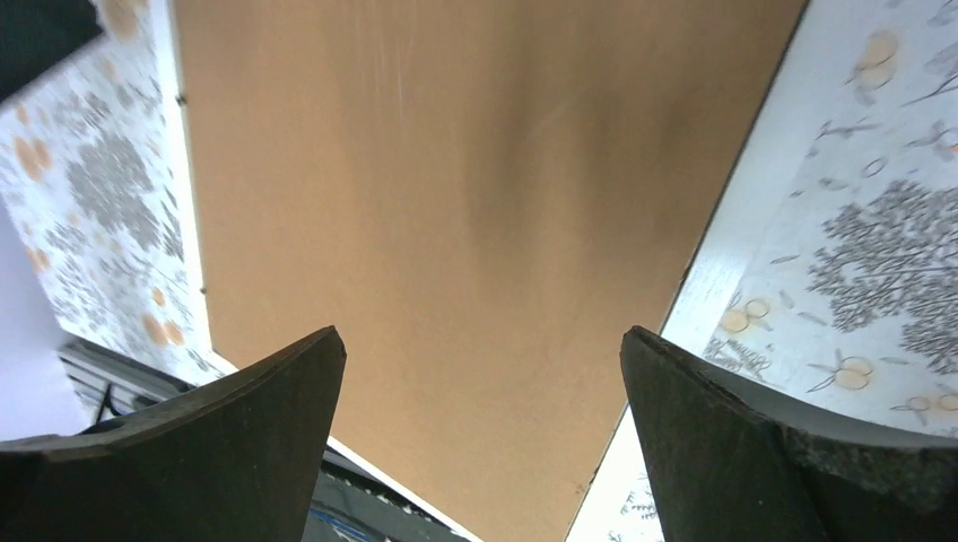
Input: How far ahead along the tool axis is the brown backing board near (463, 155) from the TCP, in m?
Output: 0.098
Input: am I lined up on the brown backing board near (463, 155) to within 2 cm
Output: Yep.
